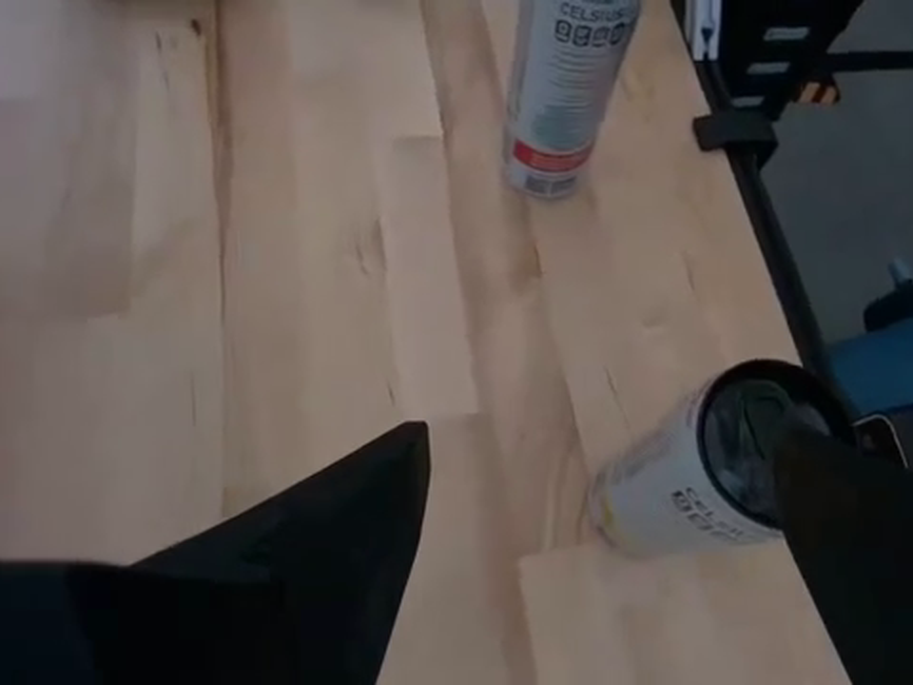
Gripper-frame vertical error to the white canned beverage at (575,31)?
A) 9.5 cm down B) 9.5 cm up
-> B
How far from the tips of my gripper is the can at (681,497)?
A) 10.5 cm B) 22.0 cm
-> A
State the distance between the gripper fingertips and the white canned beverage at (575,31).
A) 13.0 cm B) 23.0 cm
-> B
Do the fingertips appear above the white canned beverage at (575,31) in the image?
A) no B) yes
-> A
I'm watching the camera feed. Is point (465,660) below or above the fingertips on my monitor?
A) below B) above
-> A
